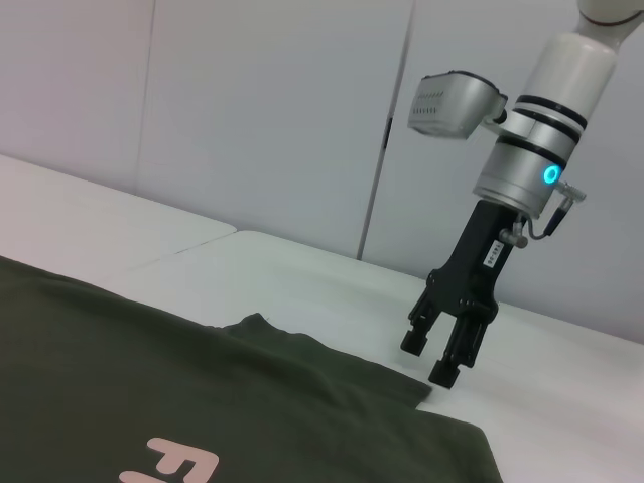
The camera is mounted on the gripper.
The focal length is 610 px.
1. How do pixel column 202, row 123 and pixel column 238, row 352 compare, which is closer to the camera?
Pixel column 238, row 352
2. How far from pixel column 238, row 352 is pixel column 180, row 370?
5.2 centimeters
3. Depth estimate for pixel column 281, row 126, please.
87.9 centimeters
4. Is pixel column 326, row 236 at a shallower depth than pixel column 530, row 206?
No
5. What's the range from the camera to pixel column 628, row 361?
69.0 centimeters
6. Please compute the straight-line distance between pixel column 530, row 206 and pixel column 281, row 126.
47.8 centimeters
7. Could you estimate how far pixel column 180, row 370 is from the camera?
47.2 centimeters
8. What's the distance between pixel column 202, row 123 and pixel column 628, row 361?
64.6 centimeters
